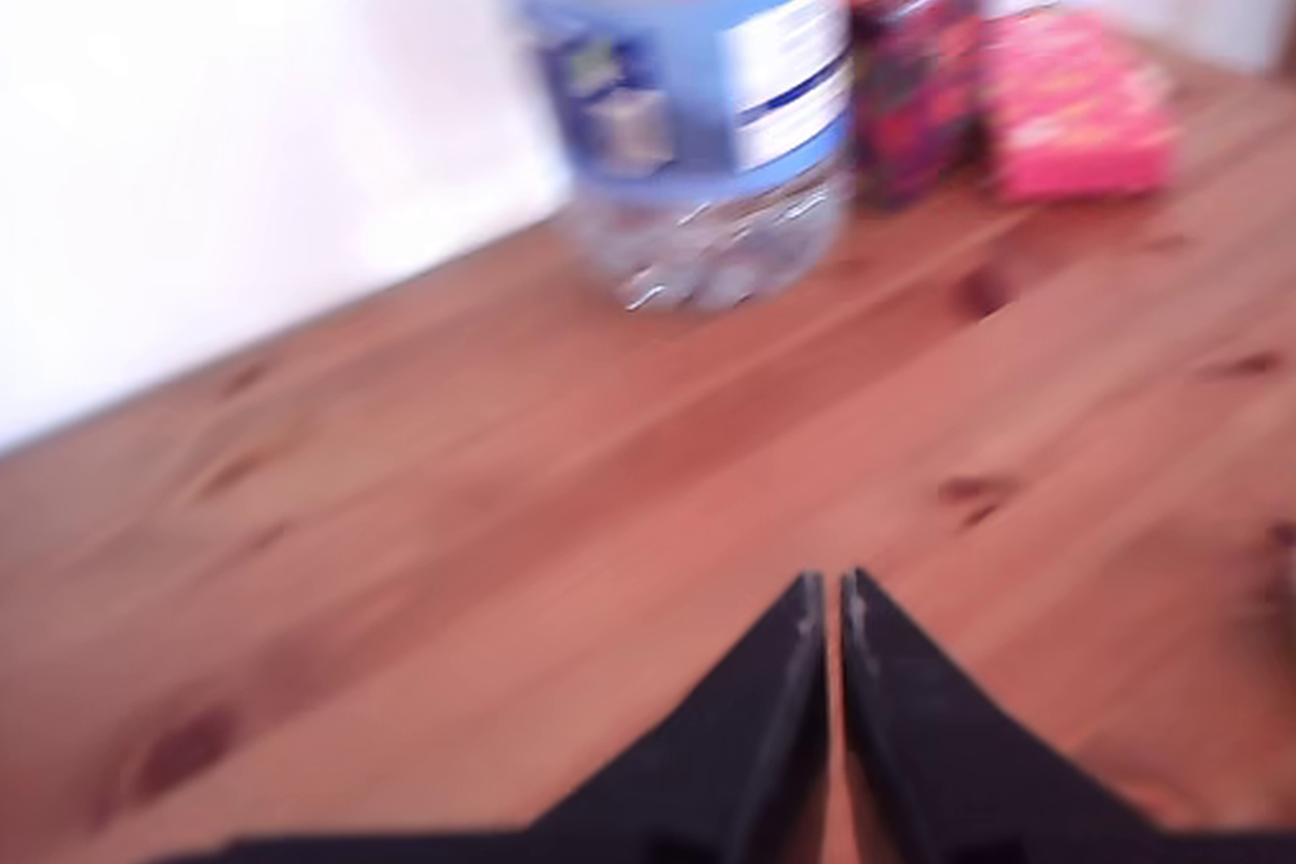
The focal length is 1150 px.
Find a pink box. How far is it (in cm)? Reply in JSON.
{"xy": [1085, 126], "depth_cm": 64.8}
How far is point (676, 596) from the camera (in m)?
0.458
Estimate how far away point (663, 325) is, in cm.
59.0
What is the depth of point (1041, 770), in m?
0.084
